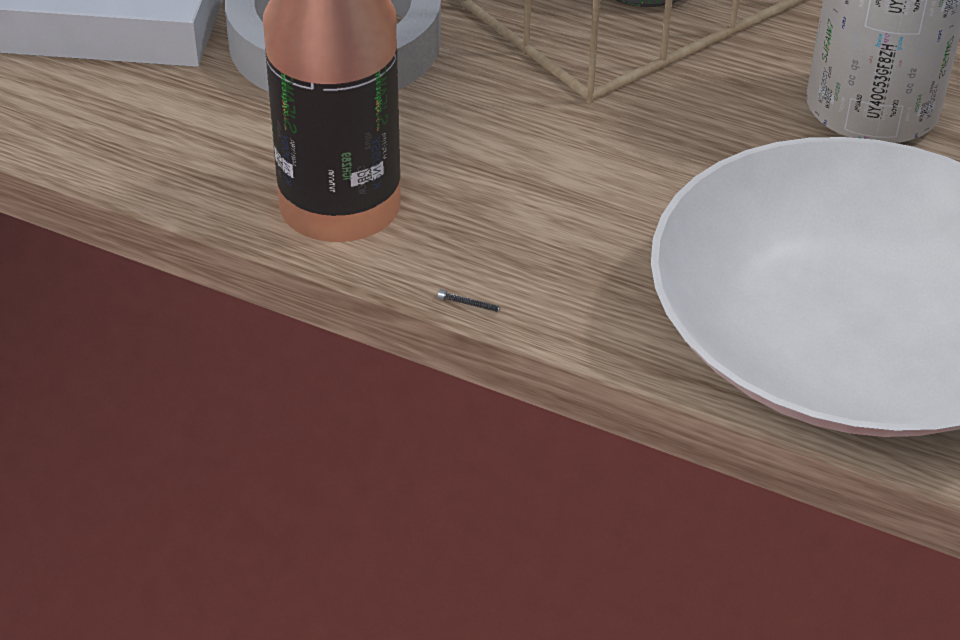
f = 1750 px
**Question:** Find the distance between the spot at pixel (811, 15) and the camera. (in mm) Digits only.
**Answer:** 885

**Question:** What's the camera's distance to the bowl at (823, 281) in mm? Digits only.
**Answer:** 736

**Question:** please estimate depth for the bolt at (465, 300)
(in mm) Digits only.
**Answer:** 726

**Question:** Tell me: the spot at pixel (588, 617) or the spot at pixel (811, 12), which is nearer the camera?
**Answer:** spot at pixel (811, 12)

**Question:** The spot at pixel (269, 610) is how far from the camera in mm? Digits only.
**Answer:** 1454

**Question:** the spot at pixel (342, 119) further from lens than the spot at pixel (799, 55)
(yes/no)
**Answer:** No.

